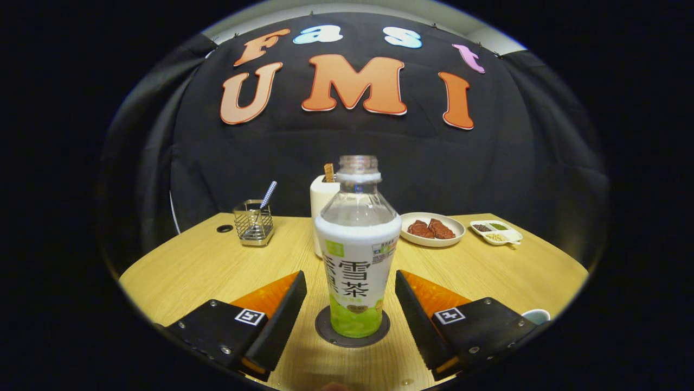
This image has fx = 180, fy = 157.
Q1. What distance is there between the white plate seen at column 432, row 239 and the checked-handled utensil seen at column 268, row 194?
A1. Approx. 37.1 cm

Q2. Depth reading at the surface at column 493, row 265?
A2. Approx. 23.8 cm

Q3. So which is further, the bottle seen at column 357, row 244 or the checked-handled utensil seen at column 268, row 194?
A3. The checked-handled utensil

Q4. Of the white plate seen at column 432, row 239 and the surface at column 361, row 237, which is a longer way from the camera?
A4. The white plate seen at column 432, row 239

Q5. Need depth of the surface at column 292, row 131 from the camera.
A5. Approx. 48.6 cm

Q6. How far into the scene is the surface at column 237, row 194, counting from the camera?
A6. Approx. 55.2 cm

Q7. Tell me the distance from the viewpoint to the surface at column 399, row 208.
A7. Approx. 57.7 cm

